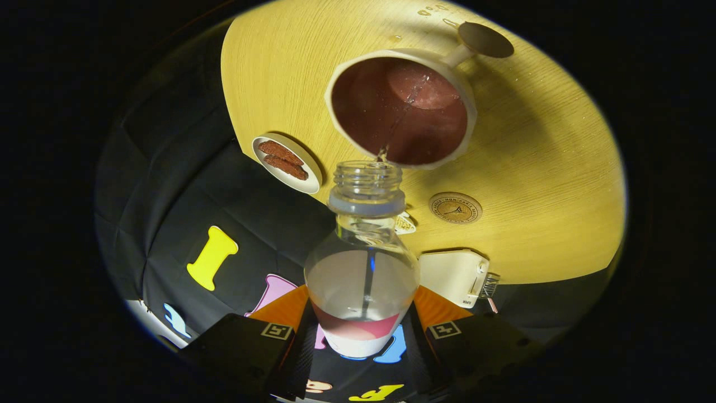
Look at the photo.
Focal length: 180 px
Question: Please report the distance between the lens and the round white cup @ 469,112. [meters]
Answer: 0.067 meters

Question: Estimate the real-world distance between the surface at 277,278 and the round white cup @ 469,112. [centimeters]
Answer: 72.0 centimeters

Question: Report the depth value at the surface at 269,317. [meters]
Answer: 0.081 meters

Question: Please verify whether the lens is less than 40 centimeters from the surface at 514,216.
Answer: Yes

